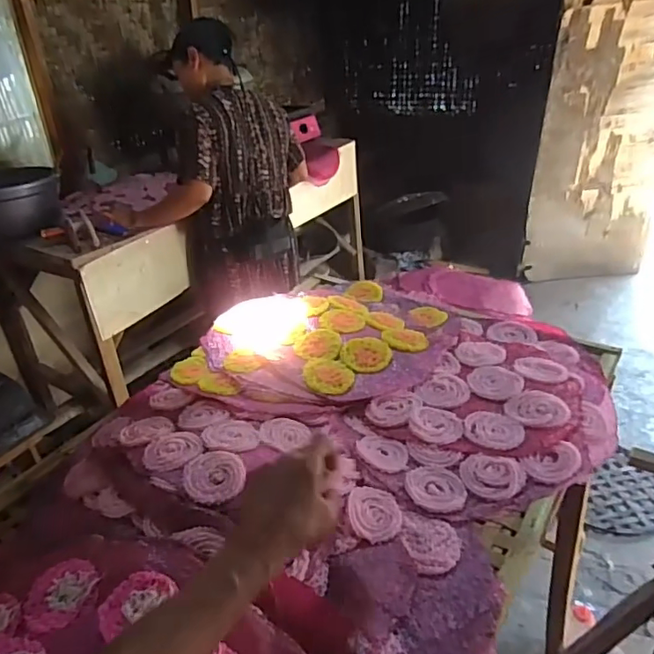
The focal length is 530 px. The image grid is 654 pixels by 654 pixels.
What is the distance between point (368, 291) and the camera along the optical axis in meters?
1.116

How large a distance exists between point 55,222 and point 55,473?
1.294m

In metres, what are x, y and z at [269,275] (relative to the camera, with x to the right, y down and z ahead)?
(-0.208, -0.179, 1.891)

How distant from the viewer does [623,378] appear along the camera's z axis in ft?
7.498

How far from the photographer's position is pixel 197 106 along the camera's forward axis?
1.595 m

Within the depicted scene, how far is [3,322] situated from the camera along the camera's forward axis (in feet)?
6.500

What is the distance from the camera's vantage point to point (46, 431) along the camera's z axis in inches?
66.39

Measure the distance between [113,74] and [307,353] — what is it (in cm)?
196.7

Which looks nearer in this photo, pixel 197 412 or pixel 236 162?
pixel 197 412

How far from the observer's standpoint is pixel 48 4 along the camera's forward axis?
6.431ft

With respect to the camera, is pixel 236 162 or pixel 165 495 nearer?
pixel 165 495

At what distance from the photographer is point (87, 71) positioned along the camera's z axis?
2.159 m

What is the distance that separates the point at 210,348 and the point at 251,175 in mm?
934

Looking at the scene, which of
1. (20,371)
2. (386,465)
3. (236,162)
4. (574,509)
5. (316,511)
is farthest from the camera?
(20,371)

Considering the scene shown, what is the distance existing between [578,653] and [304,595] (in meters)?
0.915

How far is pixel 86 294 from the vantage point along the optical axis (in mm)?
1551

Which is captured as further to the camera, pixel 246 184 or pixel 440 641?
pixel 246 184

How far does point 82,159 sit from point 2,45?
0.498 m

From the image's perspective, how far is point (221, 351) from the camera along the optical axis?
0.934m

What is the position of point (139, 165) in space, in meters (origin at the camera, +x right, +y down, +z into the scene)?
(-0.890, -0.758, 2.477)

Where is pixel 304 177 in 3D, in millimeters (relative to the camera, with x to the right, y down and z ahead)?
(-84, -521, 1898)

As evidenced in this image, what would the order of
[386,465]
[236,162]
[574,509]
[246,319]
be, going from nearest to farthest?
1. [386,465]
2. [246,319]
3. [574,509]
4. [236,162]

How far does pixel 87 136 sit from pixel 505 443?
2195mm
